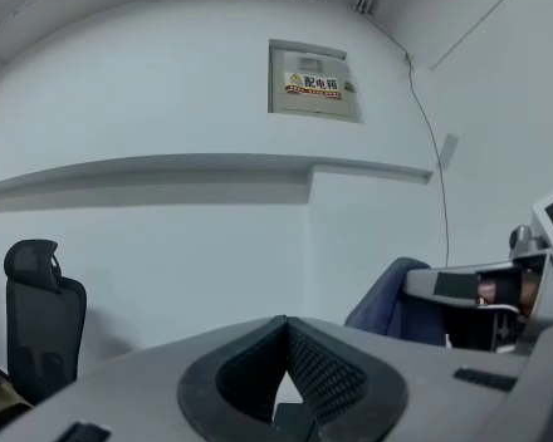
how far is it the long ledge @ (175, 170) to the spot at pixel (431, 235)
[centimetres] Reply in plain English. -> Straight-line distance, the long ledge @ (175, 170) to the spot at pixel (431, 235): 133.2 cm.
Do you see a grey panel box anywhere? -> yes
